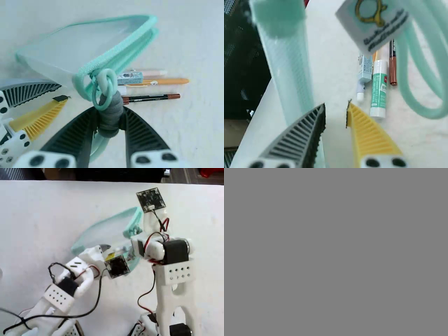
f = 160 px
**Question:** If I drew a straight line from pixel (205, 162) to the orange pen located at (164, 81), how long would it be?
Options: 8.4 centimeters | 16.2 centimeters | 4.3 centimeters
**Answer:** 16.2 centimeters

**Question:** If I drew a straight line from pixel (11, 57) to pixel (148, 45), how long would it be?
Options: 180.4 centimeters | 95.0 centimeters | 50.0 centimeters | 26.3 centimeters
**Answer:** 26.3 centimeters

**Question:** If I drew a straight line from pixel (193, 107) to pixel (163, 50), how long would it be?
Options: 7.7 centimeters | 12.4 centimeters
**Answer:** 12.4 centimeters

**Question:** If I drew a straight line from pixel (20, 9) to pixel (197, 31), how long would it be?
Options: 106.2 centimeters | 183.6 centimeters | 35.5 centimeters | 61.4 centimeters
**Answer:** 35.5 centimeters

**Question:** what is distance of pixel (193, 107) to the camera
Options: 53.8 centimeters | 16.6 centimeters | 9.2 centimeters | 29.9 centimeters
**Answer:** 29.9 centimeters

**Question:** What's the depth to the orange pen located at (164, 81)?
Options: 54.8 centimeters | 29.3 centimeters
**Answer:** 29.3 centimeters

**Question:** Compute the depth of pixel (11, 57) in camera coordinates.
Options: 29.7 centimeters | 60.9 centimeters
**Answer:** 29.7 centimeters

